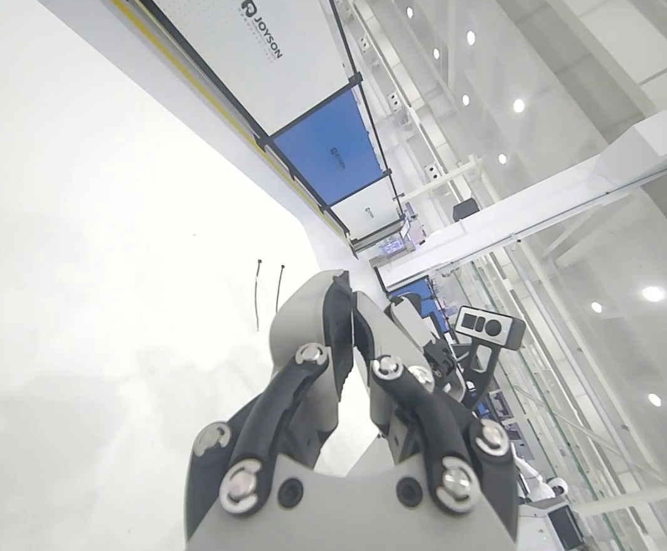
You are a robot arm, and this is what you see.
- Quick one: depth of point 590,343?
- around 12.7 feet
- Range to point 112,224?
- around 0.9 feet
- What distance separates point 476,223 from the camera?
- around 9.9 feet
- Point 63,452 closer than point 568,151?
- yes
- What distance is point 222,349 from the camera at?
- around 1.0 feet
- How far away from the viewer does point 597,92 sit?
- around 9.2 feet
